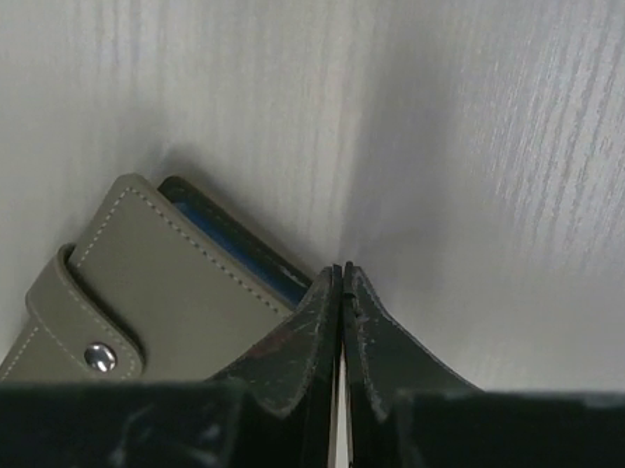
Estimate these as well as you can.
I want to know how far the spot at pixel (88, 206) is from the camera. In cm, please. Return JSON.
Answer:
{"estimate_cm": 17.0}
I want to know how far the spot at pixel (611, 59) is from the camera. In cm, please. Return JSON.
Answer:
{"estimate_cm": 11.8}
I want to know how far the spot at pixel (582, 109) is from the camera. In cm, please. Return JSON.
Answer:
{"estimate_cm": 12.5}
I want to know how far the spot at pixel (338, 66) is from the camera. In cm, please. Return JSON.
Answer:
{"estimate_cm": 13.4}
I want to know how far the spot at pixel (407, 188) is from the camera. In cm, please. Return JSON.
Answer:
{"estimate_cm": 14.4}
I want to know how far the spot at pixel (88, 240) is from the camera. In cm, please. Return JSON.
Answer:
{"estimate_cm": 15.8}
